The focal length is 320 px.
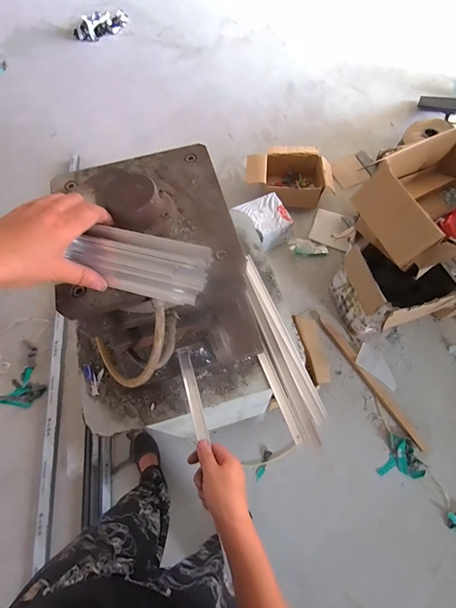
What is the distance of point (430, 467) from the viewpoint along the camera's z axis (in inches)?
50.85

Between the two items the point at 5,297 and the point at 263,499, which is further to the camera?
the point at 5,297

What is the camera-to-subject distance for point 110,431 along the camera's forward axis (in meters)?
0.57

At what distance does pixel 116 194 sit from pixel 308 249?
4.786 ft

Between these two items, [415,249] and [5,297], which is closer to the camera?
[415,249]

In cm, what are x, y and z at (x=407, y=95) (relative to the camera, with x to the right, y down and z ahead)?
(124.8, -145.1, 224.8)

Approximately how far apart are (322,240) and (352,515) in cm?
127.8

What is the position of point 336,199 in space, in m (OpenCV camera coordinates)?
(0.619, -0.602, 1.853)

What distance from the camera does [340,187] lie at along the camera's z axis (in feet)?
6.22

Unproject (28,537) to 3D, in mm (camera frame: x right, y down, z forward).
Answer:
(-760, 888, 1228)

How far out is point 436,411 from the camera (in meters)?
1.39

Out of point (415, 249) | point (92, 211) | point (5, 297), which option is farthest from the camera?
point (5, 297)

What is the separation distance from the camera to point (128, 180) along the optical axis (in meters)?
0.38

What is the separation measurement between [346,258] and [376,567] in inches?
47.07

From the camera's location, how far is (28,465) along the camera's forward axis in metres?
1.34

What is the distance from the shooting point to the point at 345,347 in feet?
4.91

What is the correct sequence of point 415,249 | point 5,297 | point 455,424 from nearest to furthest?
point 415,249 < point 455,424 < point 5,297

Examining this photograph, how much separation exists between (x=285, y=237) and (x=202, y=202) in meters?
1.36

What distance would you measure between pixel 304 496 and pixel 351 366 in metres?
0.58

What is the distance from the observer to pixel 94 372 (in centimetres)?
60.5

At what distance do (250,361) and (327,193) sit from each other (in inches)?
61.07

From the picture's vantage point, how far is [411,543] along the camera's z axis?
47.10 inches

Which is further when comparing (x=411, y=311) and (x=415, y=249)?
(x=411, y=311)
